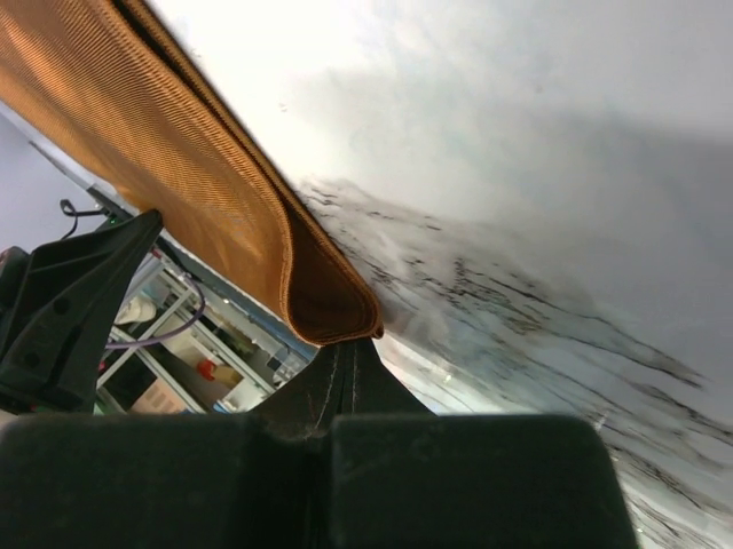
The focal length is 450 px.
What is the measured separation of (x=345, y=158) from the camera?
7.6cm

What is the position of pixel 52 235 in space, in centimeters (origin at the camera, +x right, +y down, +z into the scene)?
(-55.8, -7.4, 78.1)

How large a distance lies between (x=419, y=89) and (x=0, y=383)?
0.858 ft

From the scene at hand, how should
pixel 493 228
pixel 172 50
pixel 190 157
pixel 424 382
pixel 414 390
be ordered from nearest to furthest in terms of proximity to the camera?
pixel 493 228 → pixel 172 50 → pixel 190 157 → pixel 424 382 → pixel 414 390

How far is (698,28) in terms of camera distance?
0.03 meters

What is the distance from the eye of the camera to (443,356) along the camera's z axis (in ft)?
0.43

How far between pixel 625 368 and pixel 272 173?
0.08 meters

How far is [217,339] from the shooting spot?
8.259ft

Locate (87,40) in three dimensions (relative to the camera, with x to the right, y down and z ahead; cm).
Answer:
(-6.7, -5.6, 10.6)

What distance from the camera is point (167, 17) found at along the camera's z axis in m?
0.08

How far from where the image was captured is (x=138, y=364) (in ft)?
8.45

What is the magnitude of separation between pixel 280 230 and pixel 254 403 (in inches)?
94.70

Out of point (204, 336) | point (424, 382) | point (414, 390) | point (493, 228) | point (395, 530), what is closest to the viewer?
point (395, 530)

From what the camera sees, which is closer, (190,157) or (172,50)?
(172,50)

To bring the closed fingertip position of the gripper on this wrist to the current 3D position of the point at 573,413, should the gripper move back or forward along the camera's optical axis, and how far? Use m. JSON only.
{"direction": "back", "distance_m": 0.049}

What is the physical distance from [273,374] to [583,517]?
2.53m

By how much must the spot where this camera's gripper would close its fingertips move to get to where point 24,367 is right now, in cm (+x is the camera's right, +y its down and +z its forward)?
(-16.6, 2.6, 7.2)

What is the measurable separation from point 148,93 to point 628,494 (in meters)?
0.16

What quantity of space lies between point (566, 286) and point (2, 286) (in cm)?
30.1

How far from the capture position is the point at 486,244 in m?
0.07

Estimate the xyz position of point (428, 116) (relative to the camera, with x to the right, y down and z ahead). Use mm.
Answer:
(7, -19, 54)

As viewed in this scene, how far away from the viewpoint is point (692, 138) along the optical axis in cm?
3.6

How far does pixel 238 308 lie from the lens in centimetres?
49.9

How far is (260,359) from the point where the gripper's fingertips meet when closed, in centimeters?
247.4

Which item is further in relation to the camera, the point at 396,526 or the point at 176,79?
the point at 176,79

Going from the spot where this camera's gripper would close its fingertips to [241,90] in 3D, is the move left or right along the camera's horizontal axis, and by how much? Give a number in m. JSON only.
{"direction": "left", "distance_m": 0.017}

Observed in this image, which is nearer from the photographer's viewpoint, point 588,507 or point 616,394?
point 588,507
